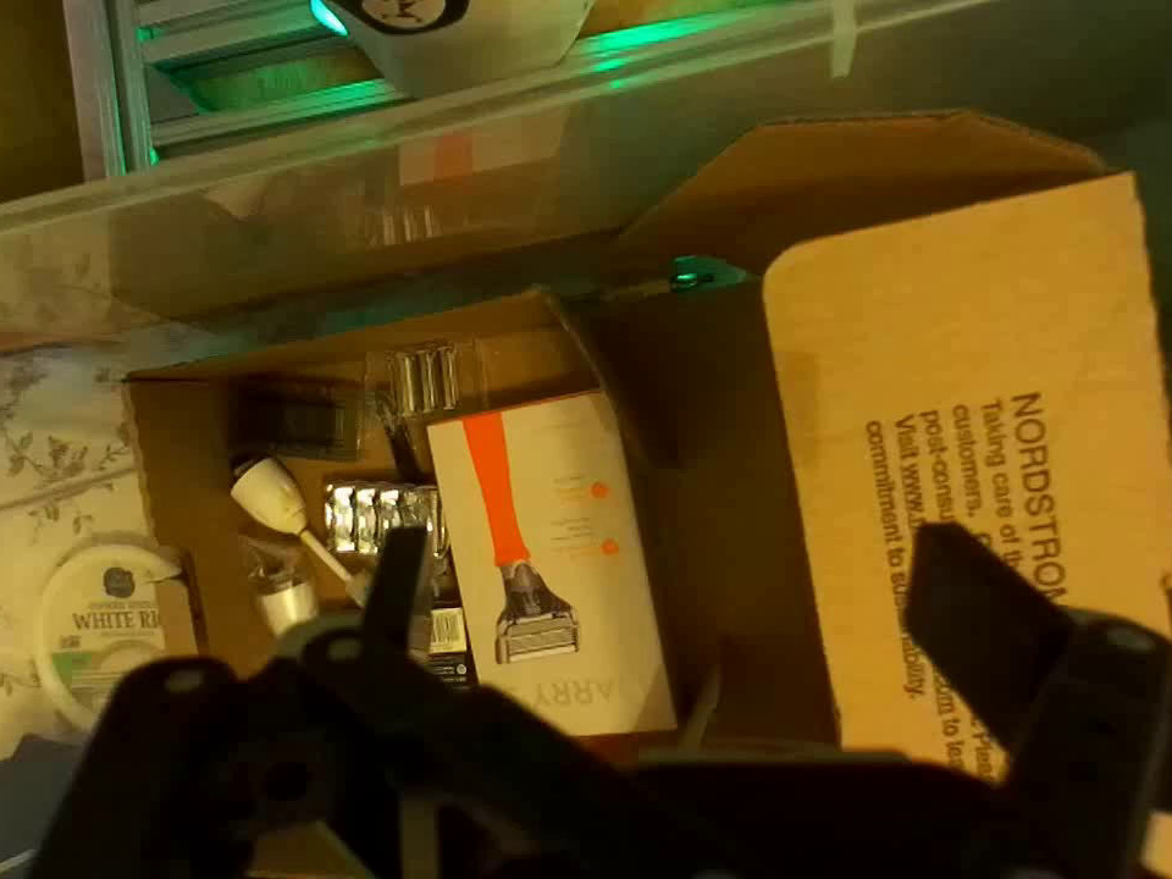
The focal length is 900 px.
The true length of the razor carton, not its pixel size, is 7.3 inches.
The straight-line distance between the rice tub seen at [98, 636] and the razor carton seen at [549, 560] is 12.9 inches.
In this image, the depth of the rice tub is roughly 23.8 inches.
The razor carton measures 4.3 inches across.
